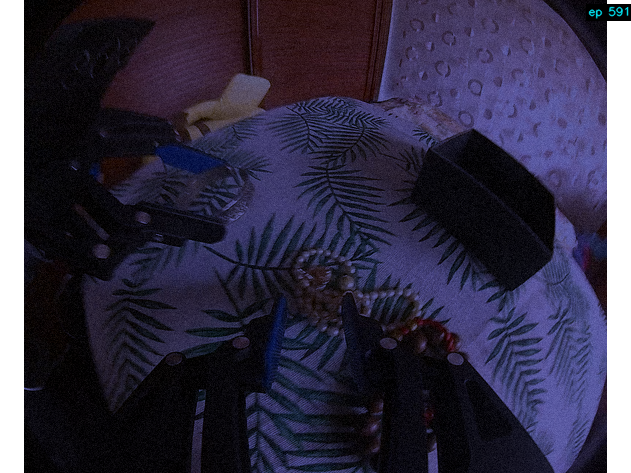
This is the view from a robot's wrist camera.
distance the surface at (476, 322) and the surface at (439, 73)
212.2 centimetres.
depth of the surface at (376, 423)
8.4 centimetres.
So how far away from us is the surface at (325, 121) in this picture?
27.9 centimetres.
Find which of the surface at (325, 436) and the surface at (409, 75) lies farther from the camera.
The surface at (409, 75).
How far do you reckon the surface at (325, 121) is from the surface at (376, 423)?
32.9 centimetres.
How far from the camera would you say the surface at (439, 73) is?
125.6 centimetres.
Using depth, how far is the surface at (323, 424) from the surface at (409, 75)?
233.2 centimetres.
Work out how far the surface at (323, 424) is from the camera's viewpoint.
9.2 centimetres.
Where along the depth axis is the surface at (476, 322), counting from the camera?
12.2 centimetres.
